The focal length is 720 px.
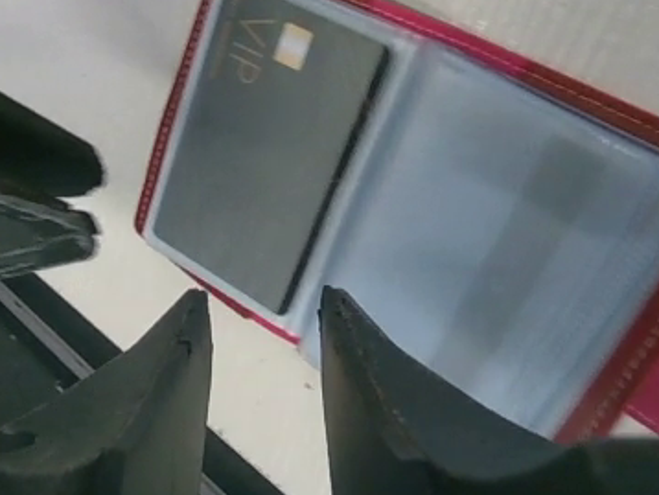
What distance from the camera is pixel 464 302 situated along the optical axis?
0.191 metres

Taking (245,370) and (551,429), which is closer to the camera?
(551,429)

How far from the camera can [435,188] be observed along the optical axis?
0.627 feet

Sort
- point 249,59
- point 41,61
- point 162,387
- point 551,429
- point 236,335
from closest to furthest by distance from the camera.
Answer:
1. point 162,387
2. point 551,429
3. point 249,59
4. point 236,335
5. point 41,61

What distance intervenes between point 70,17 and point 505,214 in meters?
0.187

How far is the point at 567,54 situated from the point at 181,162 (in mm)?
131

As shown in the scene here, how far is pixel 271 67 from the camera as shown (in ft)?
0.705

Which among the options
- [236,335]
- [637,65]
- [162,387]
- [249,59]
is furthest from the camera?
[236,335]

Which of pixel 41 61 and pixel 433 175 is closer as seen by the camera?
pixel 433 175

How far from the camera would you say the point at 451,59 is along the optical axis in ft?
0.599

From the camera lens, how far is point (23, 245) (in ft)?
0.500

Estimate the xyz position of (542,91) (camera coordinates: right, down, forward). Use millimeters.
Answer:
(50, -37, 171)

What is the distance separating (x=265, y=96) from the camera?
0.716ft

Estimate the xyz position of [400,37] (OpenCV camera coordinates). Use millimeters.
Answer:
(18, -55, 189)

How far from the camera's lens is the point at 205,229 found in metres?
0.242

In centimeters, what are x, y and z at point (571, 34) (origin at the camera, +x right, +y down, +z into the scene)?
(5.5, -4.9, 16.6)

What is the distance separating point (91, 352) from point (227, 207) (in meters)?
0.106

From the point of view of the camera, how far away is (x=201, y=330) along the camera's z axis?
0.123 m

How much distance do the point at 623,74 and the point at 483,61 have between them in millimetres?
33

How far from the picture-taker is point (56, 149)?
0.168m

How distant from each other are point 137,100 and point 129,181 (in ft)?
0.100

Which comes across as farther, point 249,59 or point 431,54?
point 249,59

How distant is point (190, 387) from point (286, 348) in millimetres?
125
